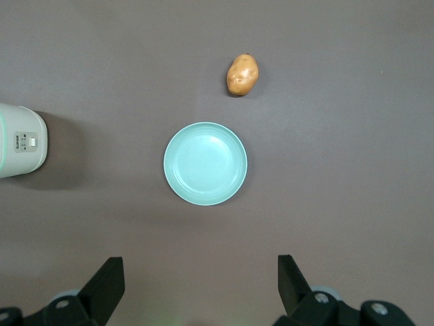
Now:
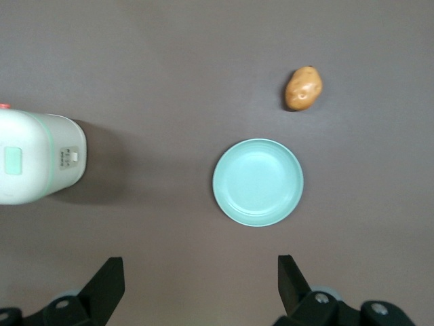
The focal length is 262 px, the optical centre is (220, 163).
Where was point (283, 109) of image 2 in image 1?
[227, 94]
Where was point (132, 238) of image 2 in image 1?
[92, 220]
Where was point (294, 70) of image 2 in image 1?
[234, 59]
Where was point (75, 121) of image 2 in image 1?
[37, 112]
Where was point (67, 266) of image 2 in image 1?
[31, 250]
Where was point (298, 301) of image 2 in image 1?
on the gripper
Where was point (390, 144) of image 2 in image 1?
[330, 124]
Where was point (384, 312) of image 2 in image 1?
on the gripper
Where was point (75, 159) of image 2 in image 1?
[33, 144]
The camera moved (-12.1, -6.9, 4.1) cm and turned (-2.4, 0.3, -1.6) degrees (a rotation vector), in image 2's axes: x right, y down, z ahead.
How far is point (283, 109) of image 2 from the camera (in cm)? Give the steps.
Same point in image 1: (227, 94)
Lens distortion: small
Corrected for the turn = (227, 94) rotated by (2.4, -0.3, 1.6) degrees = (228, 82)
Shift in x = 228 - 283 = -55 px
Pixels from centre = 228 - 220 = 8 px
Depth = (focal length · move right - pixels from centre · move ahead) / shift = (262 · (-12.1) - 8 · 4.1) / (-55) = (-3170.2 - 32.8) / (-55) = -3203 / (-55) = 58.2 cm
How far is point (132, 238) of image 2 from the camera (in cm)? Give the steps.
Same point in image 1: (92, 220)
Lens distortion: small
Corrected for the turn = (92, 220) rotated by (2.4, -0.3, 1.6) degrees = (90, 205)
Shift in x = 90 - 132 = -42 px
Pixels from centre = 90 - 220 = -130 px
Depth = (focal length · move right - pixels from centre · move ahead) / shift = (262 · (-12.1) - (-130) · 4.1) / (-42) = (-3170.2 - (-533)) / (-42) = -2637.2 / (-42) = 62.8 cm
